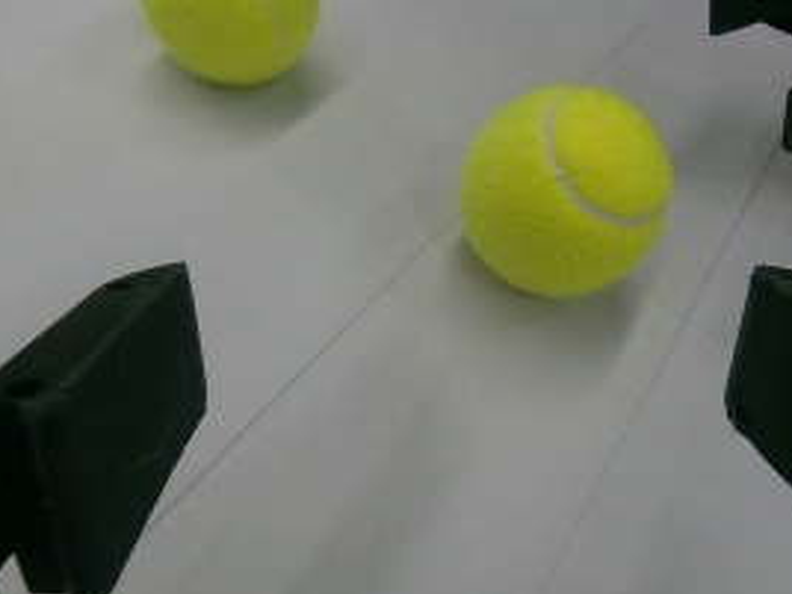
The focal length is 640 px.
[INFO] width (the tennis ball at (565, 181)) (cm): 6.2
